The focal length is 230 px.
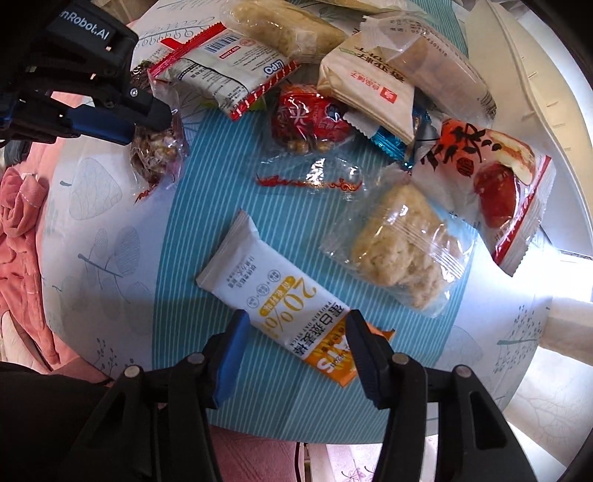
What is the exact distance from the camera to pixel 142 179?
13.9 centimetres

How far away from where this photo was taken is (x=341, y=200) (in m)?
0.14

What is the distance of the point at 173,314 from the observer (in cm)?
14.8

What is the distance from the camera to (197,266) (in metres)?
0.14

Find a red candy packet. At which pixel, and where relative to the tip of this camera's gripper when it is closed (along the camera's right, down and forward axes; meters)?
[311,119], offset (0.008, -0.118, -0.011)

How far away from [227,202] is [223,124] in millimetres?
60

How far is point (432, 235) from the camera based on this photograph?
0.12 metres

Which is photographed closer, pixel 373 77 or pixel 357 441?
pixel 373 77

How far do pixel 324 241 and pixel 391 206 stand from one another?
48mm

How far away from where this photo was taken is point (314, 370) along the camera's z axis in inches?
6.00

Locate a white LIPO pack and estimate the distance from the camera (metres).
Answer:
(222, 74), 0.102 metres

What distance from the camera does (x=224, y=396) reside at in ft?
0.22

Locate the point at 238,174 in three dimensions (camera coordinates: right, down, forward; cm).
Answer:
(-3.9, -5.4, 14.1)

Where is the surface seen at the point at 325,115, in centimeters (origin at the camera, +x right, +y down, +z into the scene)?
(1.7, -8.4, 11.7)

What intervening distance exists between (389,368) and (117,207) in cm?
21.1

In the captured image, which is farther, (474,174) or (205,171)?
(205,171)

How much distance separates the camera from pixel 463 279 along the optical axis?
150mm

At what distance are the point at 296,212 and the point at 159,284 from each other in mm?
113

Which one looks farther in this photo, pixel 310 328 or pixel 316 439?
pixel 316 439
